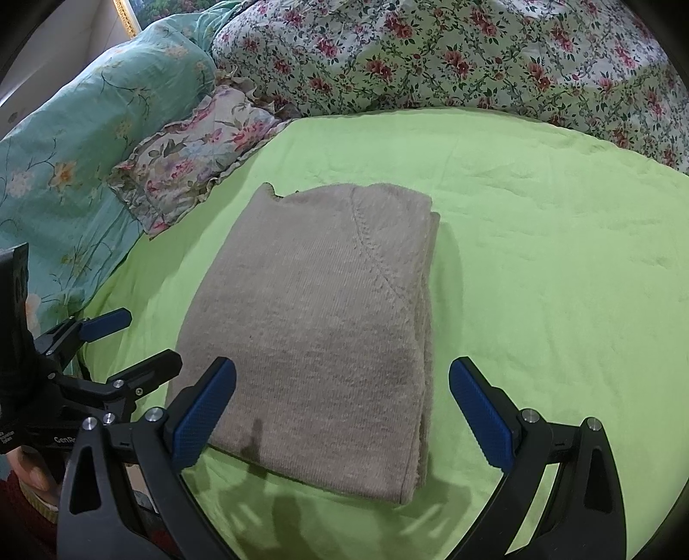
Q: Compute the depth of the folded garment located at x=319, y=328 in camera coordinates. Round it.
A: about 18 centimeters
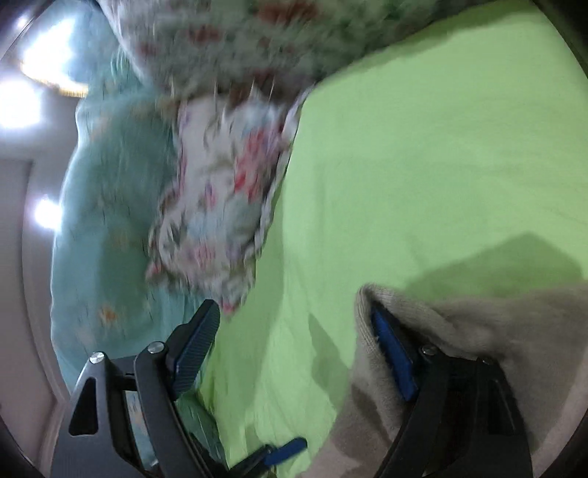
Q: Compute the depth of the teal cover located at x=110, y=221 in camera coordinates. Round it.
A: about 34 centimeters
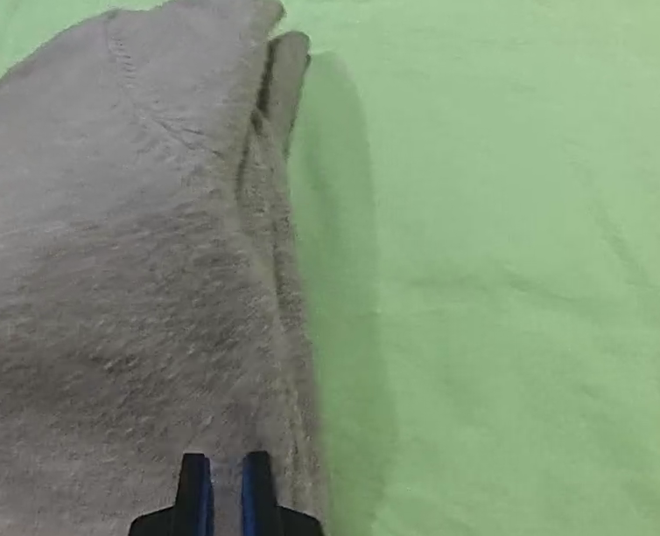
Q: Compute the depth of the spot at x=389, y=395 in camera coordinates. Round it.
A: about 15 centimeters
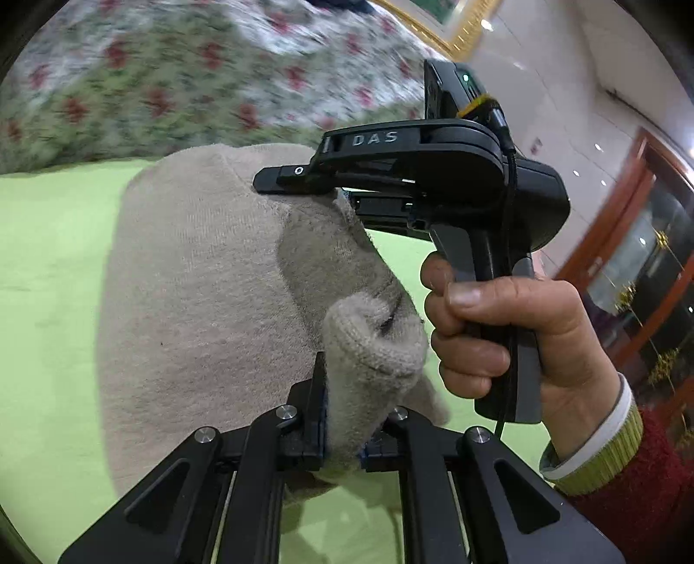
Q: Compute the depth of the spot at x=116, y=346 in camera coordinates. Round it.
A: about 11 centimeters
